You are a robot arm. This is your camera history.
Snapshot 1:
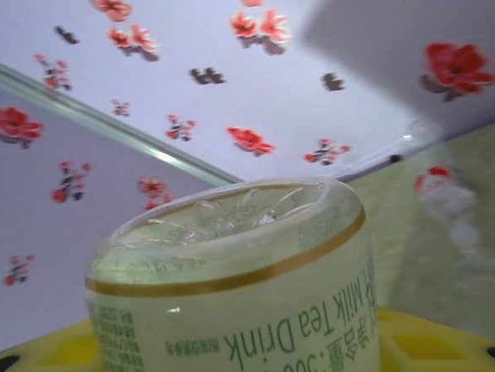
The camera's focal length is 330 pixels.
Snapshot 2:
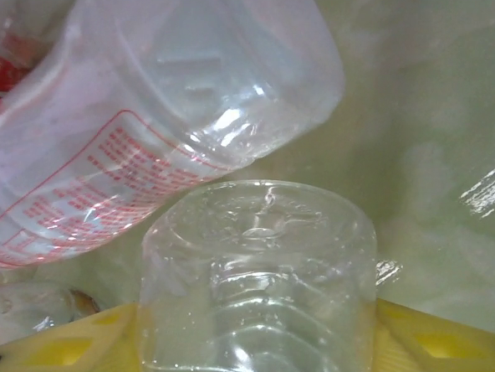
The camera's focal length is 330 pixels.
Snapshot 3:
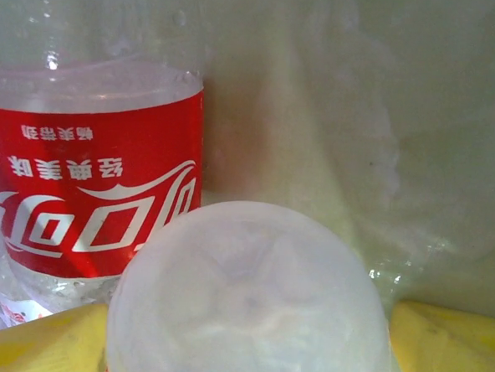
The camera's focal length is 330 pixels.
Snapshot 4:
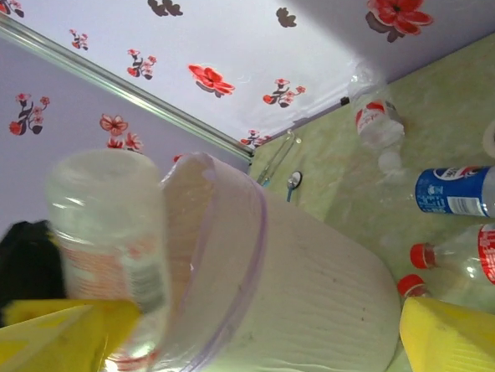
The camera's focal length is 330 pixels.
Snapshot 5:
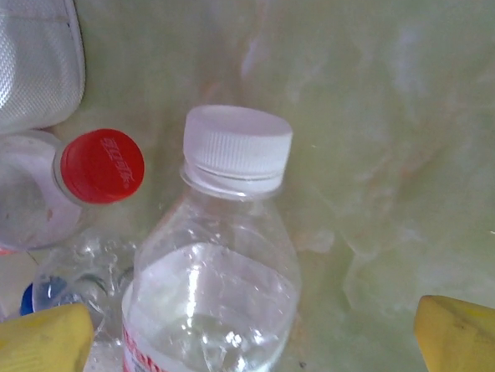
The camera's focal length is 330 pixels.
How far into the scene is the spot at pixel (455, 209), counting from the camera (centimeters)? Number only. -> 10.6
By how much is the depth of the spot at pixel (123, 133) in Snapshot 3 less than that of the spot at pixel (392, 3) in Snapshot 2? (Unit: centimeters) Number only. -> 2.4
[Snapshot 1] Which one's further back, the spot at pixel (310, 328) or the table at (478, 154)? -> table at (478, 154)
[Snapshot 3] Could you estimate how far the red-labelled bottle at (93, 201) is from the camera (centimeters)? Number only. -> 7.4
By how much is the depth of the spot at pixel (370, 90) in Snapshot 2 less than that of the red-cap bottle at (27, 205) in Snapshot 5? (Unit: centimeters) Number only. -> 5.5
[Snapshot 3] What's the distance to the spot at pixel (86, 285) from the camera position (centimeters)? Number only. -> 8.6
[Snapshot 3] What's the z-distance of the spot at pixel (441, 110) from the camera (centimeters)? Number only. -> 6.5
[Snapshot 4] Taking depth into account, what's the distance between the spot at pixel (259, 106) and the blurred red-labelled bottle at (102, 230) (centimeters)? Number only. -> 69.9
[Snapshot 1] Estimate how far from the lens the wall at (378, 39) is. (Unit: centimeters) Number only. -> 45.7
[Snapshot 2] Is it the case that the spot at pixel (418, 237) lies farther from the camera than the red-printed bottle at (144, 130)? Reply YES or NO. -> YES
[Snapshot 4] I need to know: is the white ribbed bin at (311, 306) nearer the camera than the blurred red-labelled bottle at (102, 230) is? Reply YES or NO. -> NO
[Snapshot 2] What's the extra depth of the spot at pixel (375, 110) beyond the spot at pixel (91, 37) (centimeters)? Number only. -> 3.1
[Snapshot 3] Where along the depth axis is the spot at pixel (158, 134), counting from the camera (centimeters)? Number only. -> 7.6
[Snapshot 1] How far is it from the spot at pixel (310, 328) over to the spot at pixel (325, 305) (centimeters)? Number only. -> 0.5
